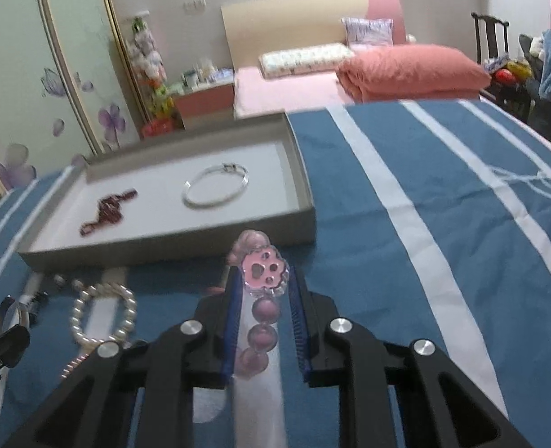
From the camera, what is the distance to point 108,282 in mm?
210

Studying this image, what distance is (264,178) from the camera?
0.936 feet

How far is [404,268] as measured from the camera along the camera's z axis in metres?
0.18

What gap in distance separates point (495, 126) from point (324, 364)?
0.45m

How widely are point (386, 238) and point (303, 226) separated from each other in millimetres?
67

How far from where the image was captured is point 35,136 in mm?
887

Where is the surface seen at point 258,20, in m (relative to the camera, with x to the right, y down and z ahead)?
(-0.113, -1.510, 1.645)

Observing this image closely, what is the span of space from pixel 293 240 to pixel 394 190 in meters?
0.11

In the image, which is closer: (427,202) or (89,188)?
(427,202)

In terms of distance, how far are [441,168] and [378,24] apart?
6.882 feet

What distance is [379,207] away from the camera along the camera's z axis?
0.23m

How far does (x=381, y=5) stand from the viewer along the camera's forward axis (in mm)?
1569

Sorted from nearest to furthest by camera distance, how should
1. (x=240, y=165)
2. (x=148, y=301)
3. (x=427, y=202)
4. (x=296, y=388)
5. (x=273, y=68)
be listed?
(x=296, y=388) → (x=148, y=301) → (x=427, y=202) → (x=240, y=165) → (x=273, y=68)

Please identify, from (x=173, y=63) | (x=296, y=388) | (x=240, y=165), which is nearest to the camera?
(x=296, y=388)

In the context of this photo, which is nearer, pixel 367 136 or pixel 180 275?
pixel 180 275

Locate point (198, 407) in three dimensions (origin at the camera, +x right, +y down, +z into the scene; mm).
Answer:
(-43, 108, 132)

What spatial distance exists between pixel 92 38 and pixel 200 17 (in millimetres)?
842

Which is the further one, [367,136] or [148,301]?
[367,136]

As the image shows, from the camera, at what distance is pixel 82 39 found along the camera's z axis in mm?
1137

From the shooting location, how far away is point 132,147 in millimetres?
349

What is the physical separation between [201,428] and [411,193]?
24.8 cm

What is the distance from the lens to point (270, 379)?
14.2 centimetres

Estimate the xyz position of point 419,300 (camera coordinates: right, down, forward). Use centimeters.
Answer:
(9.5, 5.2, 16.0)
